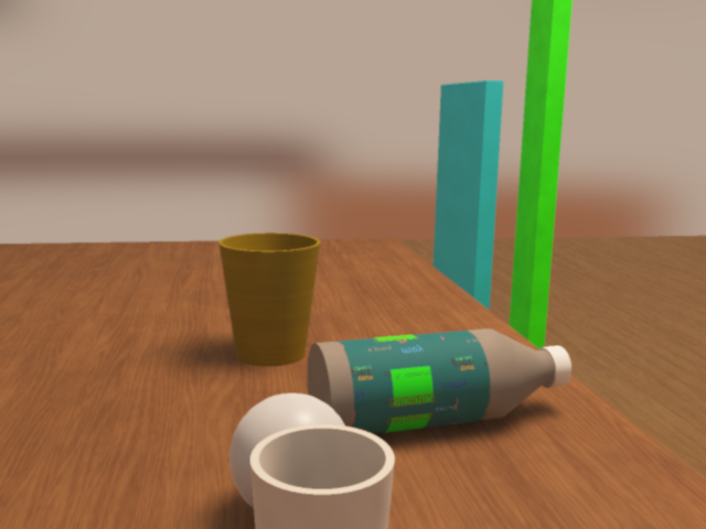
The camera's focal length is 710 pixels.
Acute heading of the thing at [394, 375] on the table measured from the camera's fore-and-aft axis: 72 deg
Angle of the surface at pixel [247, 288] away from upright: 7 deg
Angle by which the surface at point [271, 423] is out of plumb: 54 deg
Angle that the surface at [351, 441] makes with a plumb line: 3 deg
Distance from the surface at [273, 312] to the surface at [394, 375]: 16.6 cm
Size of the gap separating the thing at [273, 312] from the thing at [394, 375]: 10.0 cm
